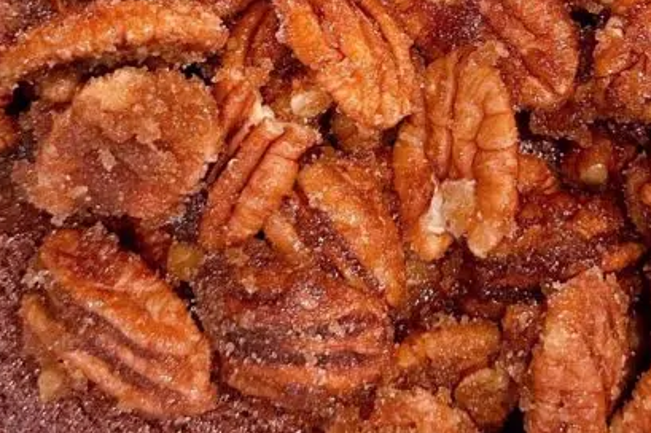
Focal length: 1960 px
Q: How wide is the caramelized pecan at (113, 327) where the fingers would close on it (cm)?
A: 2.2
Q: Measure the caramelized pecan at (113, 327) for me, longest side. Measure in cm.
A: 3.3
Q: What's the range from the camera to the caramelized pecan at (113, 327) (cm)?
A: 28.1
